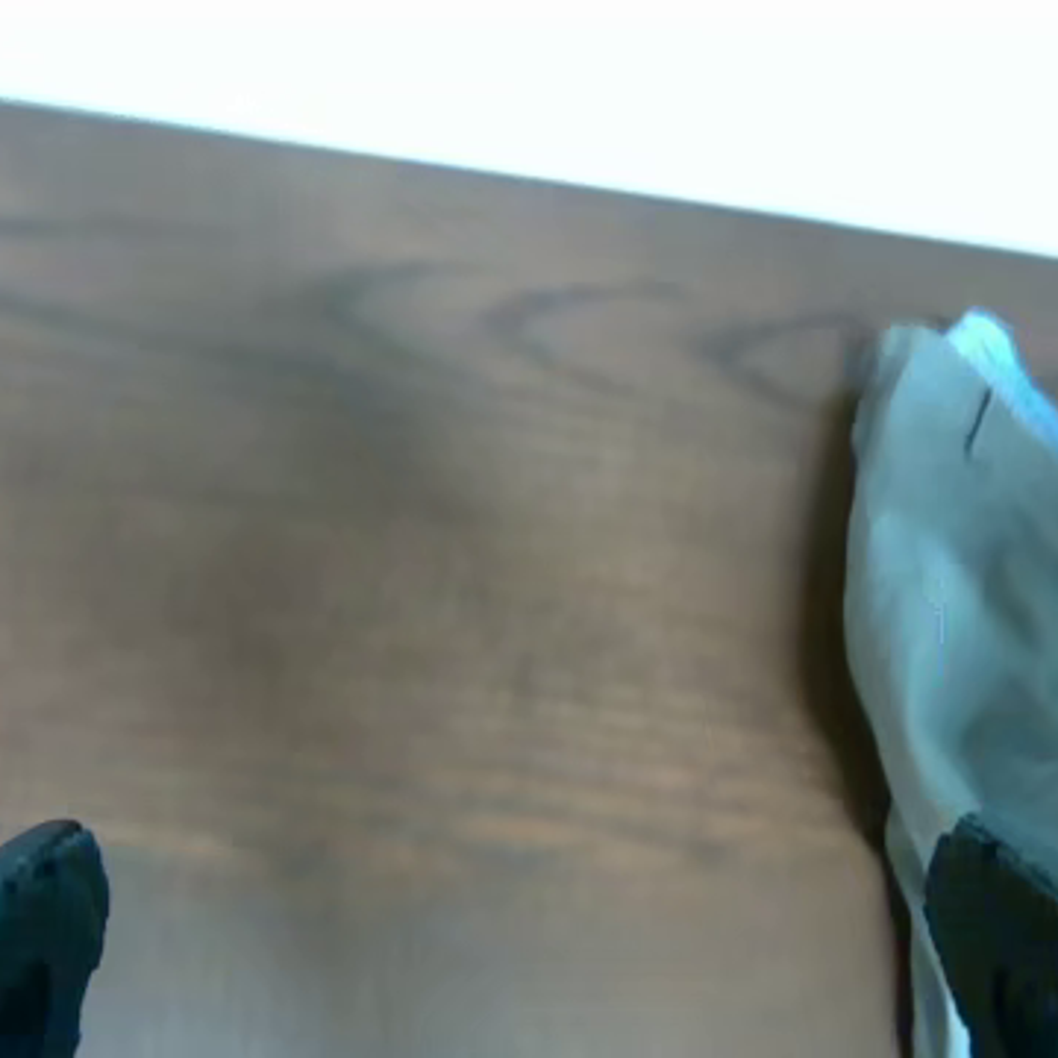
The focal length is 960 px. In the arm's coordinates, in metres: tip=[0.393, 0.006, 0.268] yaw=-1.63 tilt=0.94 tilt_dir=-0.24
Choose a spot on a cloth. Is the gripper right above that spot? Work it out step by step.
Cloth: at (1038, 577)
Spot straight below the gripper: (328, 966)
Offset right in the image ≈ 0.305 m
Offset up in the image ≈ 0.166 m
Image right, in the arm's axes = (cos(yaw), sin(yaw)) = (cos(-1.63), sin(-1.63)) = (-0.059, -0.998)
Image up, in the arm's axes = (-sin(yaw), cos(yaw)) = (0.998, -0.059)
Move = offset right × image right + offset up × image up = 0.305 × (-0.059, -0.998) + 0.166 × (0.998, -0.059) = (0.148, -0.314) m
Target = tip + move = (0.393, 0.006) + (0.148, -0.314) = (0.541, -0.308) m
Length of the move = √(0.148² + (-0.314)²) = 0.347 m
Lined up (within 0.02 m)? 0.347 ≥ 0.02, so no
